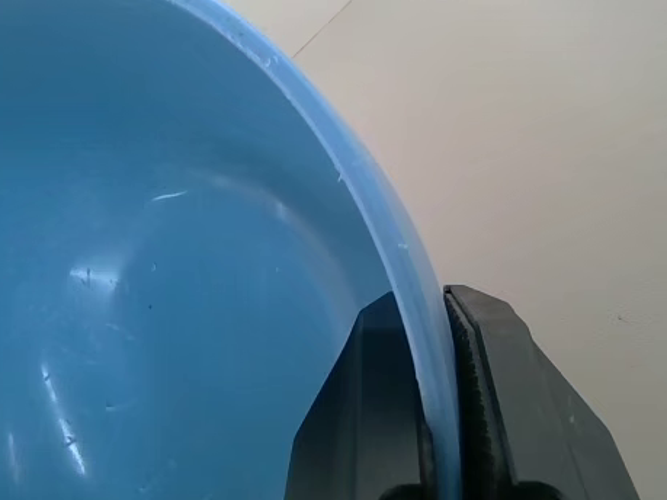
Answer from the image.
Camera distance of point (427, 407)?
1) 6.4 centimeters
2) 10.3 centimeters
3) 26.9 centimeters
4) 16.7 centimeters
1
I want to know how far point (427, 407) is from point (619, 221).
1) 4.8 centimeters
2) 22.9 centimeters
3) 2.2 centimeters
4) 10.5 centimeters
4
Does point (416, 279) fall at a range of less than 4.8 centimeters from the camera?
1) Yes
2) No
2
